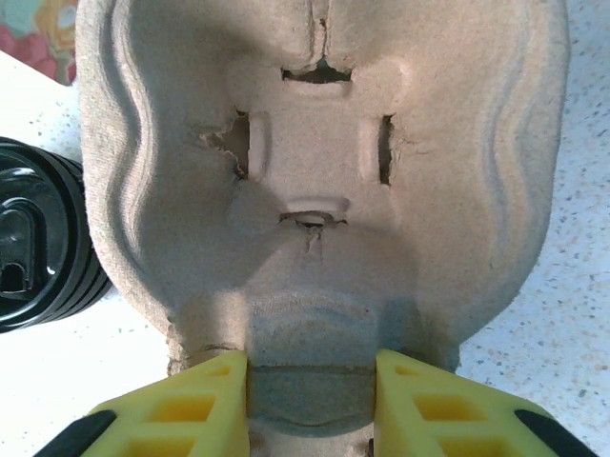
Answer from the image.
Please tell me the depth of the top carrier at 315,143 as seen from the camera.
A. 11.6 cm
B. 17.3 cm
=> A. 11.6 cm
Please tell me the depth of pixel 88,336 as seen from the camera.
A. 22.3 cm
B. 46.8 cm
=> A. 22.3 cm
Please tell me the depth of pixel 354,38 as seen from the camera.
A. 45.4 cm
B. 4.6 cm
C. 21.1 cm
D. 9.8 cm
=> D. 9.8 cm
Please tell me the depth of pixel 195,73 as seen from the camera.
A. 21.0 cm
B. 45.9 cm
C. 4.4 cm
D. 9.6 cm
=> D. 9.6 cm
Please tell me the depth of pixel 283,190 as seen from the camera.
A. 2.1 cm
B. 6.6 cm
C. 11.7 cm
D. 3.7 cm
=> C. 11.7 cm
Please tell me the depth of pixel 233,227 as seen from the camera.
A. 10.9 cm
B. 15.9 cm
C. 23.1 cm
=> A. 10.9 cm
